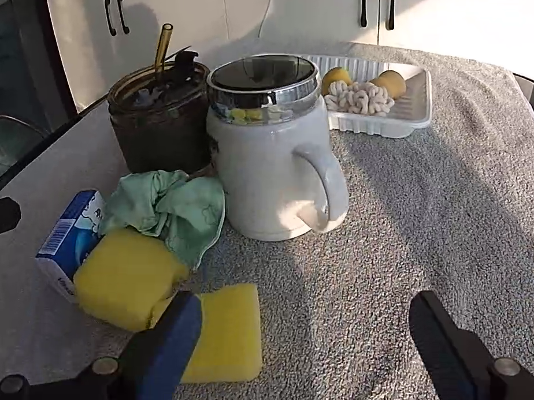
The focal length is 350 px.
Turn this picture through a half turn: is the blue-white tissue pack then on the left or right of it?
right
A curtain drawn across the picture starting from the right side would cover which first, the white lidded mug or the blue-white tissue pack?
the white lidded mug
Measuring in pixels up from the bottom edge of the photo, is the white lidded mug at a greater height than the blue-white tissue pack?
yes
